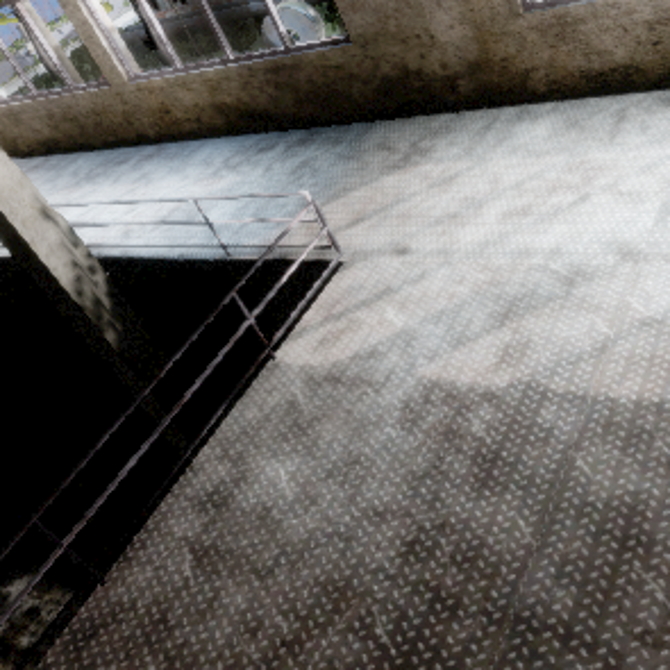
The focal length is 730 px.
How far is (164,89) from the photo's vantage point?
9726 mm

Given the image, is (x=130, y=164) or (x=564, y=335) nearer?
(x=564, y=335)

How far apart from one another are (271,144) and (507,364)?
17.8ft

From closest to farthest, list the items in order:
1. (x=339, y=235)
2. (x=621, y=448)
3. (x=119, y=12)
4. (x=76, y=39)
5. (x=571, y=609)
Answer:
(x=571, y=609) → (x=621, y=448) → (x=339, y=235) → (x=76, y=39) → (x=119, y=12)

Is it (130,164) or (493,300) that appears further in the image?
(130,164)

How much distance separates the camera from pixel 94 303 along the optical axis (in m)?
8.28

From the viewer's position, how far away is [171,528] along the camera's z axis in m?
4.74

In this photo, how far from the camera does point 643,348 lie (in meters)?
4.12

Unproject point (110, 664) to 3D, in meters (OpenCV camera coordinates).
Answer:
(-1.14, 1.73, 4.18)

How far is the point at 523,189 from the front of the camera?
593 cm

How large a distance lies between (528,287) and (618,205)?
3.45 ft

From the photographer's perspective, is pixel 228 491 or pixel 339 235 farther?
pixel 339 235

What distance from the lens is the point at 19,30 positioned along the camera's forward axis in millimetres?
52947

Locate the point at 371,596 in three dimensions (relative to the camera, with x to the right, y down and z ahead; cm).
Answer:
(21, 130, 375)

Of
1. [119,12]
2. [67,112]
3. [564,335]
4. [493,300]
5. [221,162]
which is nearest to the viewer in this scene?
[564,335]

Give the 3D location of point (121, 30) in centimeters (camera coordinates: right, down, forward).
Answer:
(-1214, -1795, 4386)

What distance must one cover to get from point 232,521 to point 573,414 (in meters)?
2.12

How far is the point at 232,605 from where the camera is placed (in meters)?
4.10

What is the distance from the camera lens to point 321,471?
4541mm

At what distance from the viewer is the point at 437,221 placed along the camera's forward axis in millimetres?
6112

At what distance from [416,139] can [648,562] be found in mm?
5289

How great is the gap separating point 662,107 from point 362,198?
2874mm

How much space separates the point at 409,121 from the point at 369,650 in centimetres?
584
